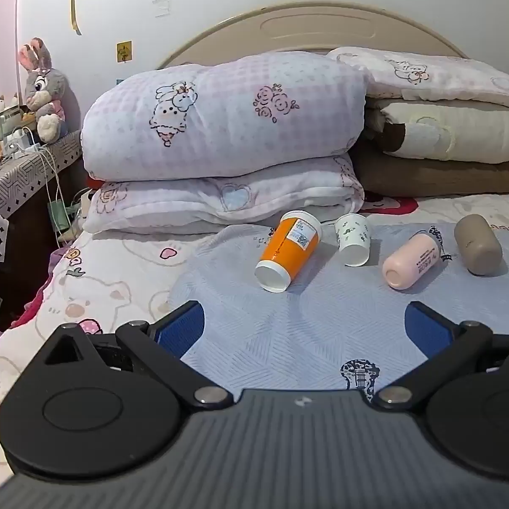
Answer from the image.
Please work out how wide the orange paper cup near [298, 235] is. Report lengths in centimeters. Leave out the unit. 7.0
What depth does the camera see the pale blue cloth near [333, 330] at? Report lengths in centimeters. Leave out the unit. 44.3
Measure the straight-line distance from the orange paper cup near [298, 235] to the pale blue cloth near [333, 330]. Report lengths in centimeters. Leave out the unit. 17.4
